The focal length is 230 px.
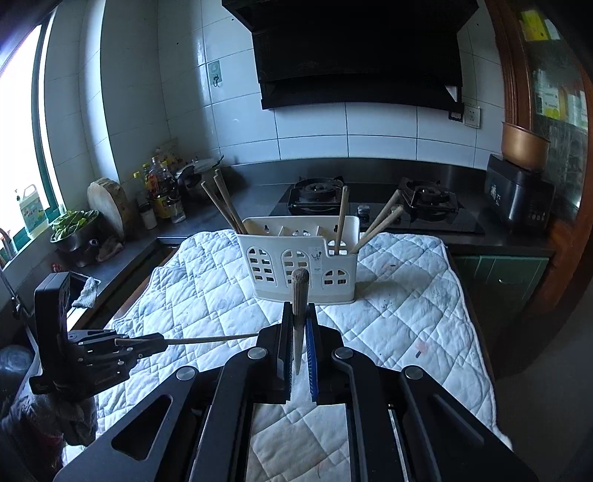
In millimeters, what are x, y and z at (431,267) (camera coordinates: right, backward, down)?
(294, -433, 32)

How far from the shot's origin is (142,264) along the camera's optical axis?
70.8cm

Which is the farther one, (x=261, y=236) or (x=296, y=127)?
(x=296, y=127)

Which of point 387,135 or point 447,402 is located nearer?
point 447,402

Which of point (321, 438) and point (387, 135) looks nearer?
point (321, 438)

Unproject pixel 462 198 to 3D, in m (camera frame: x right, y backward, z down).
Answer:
(0.724, -0.776, -0.234)

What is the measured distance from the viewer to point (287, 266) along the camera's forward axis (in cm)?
36.3

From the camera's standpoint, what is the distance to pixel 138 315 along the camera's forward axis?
411mm

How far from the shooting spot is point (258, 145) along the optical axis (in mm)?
1028

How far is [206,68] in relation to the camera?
0.811 m

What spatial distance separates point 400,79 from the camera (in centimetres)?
65.7

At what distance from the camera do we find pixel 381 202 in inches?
31.07

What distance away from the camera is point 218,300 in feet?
1.420

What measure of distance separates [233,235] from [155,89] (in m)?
1.073

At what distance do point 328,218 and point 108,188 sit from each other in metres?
0.848

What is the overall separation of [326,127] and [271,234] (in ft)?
2.487

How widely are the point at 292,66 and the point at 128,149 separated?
83.9 centimetres

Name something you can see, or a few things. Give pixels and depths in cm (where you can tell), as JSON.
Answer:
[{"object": "copper pot", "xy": [524, 144]}, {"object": "black range hood", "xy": [355, 55]}, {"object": "gas hob", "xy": [370, 200]}, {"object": "round wooden board", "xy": [107, 207], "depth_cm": 68.1}, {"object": "black appliance", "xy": [519, 196]}]
